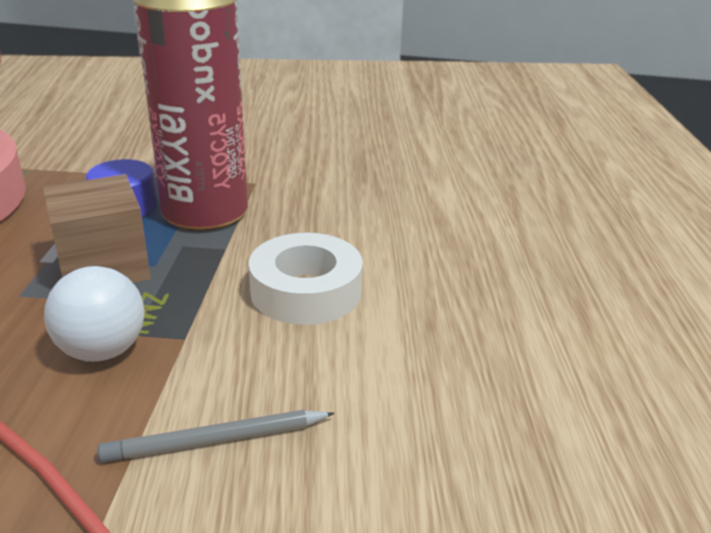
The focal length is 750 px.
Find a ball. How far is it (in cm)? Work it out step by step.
Pixel: (94, 314)
Endpoints: (44, 314), (143, 314)
Apparent size = 143 - 44 = 99 px
Real size ~ 4.1 cm
Depth = focal length * real size / apparent size = 750 * 4.1 / 99 = 31.1 cm
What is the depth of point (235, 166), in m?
0.437
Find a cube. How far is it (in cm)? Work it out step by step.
Pixel: (98, 226)
Endpoints: (54, 239), (142, 226)
Apparent size = sqrt((142 - 54)**2 + (239 - 226)**2) = 89 px
Real size ~ 4.3 cm
Depth = focal length * real size / apparent size = 750 * 4.3 / 89 = 36.2 cm
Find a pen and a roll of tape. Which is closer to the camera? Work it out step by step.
Pen: at (207, 434), depth ~ 30.1 cm
Roll of tape: at (306, 293), depth ~ 36.5 cm
Depths: 30.1 < 36.5
Closer: pen
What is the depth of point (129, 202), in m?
0.386
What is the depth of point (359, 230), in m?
0.456
